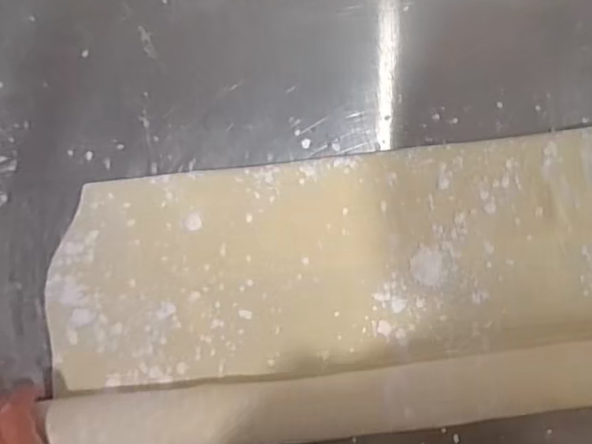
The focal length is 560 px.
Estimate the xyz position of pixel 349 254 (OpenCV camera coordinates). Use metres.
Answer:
(0.050, 0.028, 0.492)

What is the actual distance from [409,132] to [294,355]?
221 mm

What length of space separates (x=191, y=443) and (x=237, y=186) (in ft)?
0.695

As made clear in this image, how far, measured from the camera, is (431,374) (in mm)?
440

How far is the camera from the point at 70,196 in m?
0.547

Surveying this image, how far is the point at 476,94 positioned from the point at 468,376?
0.788 ft

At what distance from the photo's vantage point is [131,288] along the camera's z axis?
0.536m

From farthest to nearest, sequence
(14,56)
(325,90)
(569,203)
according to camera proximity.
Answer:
(14,56)
(325,90)
(569,203)

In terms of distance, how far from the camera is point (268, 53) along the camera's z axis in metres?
0.506

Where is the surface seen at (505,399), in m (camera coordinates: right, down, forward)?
(0.167, 0.142, 0.427)

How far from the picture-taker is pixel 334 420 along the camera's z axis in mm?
462

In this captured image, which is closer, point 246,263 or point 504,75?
point 504,75

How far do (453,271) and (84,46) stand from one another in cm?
38.1

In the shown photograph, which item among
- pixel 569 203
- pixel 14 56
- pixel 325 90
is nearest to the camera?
pixel 569 203

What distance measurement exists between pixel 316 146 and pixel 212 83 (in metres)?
0.109

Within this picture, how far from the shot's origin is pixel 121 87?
533 millimetres

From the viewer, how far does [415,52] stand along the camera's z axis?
1.563ft

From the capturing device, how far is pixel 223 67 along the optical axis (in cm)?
51.5

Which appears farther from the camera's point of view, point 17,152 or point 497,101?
point 17,152

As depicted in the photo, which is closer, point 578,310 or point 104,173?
point 578,310

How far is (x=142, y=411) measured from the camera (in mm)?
505

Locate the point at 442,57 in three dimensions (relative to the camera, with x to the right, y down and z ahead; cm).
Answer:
(12.9, -14.5, 47.1)

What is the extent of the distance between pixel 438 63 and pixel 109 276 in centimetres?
34.3
